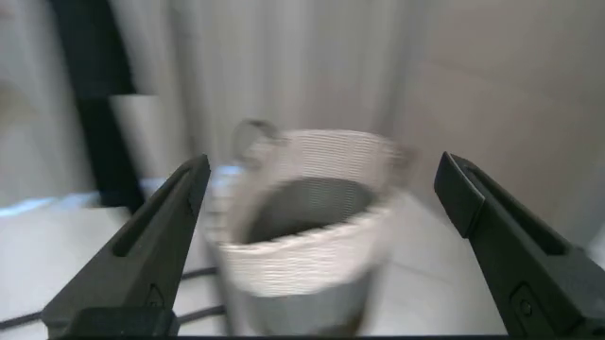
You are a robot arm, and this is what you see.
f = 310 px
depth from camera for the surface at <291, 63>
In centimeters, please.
119.3 centimeters

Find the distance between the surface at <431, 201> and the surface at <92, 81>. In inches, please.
46.1 inches

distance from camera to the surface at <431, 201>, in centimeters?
122.6 centimeters

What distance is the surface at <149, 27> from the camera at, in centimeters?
91.8 centimeters

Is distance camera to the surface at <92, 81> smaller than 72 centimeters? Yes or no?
Yes

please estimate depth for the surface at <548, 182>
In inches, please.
33.9 inches

